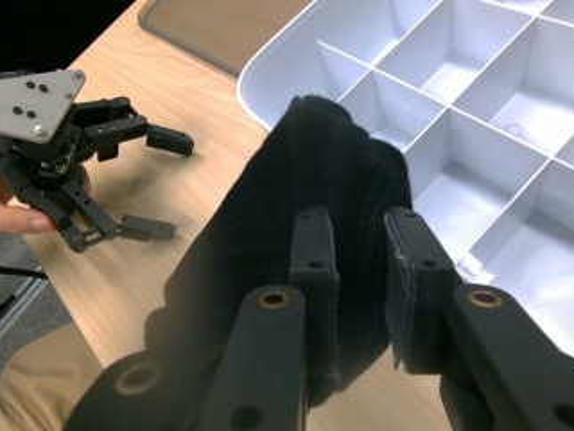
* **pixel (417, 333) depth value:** 0.072 metres
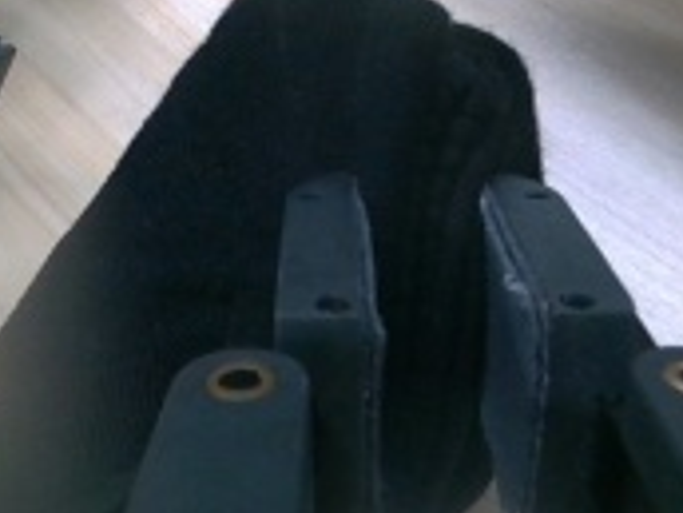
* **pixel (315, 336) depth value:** 0.073 metres
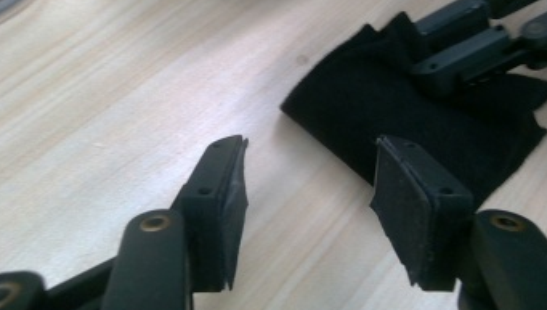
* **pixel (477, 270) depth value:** 0.061 metres
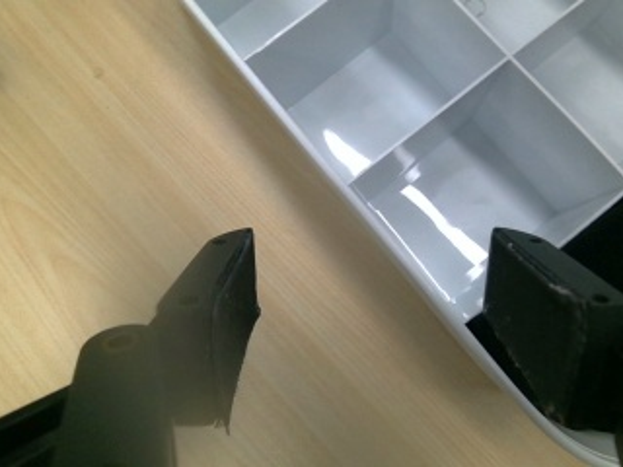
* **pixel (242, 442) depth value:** 0.194 metres
